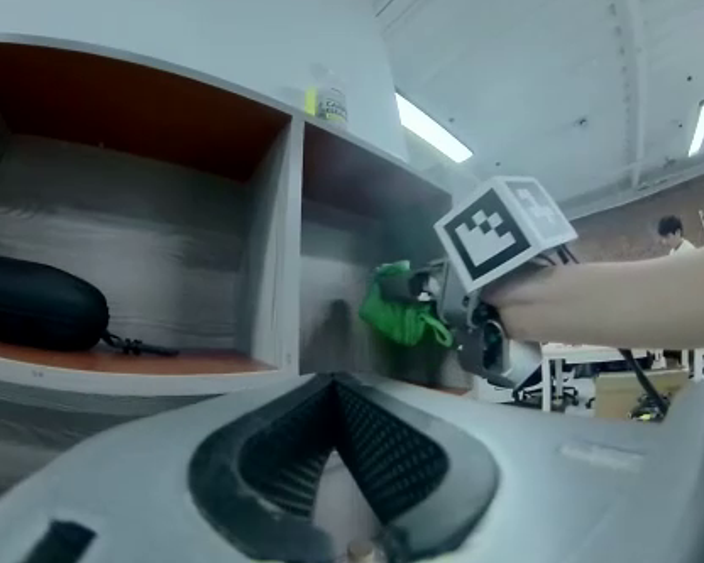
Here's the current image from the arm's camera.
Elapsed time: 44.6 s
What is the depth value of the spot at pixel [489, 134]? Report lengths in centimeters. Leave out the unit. 214.9
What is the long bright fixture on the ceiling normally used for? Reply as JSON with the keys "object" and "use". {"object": "ceiling light", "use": "lighting the room"}
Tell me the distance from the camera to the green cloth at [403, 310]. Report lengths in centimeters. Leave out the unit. 29.3
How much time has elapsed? 44.6 seconds
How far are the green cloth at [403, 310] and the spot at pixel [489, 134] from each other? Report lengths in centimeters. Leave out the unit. 270.5
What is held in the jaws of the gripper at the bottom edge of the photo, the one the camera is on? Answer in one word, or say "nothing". Nothing
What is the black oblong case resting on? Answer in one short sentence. It is resting on a reddish-brown shelf inside a cubby unit.
